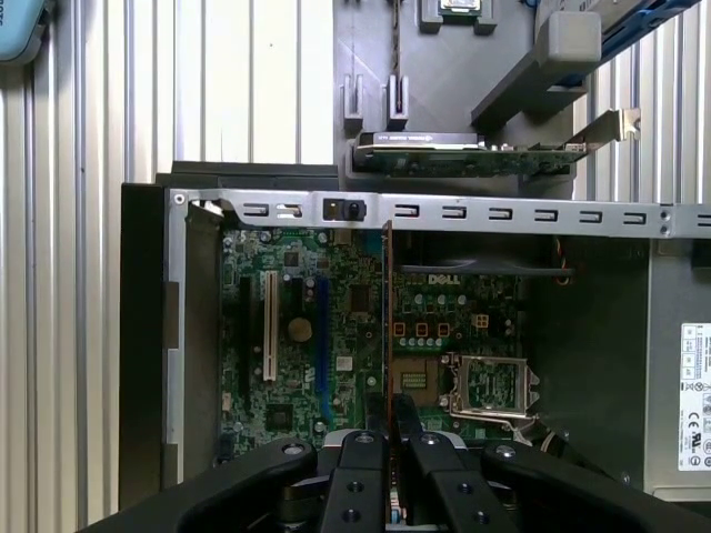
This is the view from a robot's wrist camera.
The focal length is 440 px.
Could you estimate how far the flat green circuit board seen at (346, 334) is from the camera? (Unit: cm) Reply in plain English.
The flat green circuit board seen at (346, 334) is at a depth of 35.8 cm.
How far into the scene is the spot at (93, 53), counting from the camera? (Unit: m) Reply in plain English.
Measured from the camera, the spot at (93, 53) is 0.355 m away.
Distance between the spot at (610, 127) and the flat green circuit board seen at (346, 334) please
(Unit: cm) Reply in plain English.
The 3D distance between the spot at (610, 127) and the flat green circuit board seen at (346, 334) comes to 23.4 cm.
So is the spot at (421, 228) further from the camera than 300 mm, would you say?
Nope.
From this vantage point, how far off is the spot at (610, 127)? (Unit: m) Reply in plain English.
In camera coordinates, the spot at (610, 127) has a depth of 0.266 m.
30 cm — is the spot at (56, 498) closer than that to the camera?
Nope.
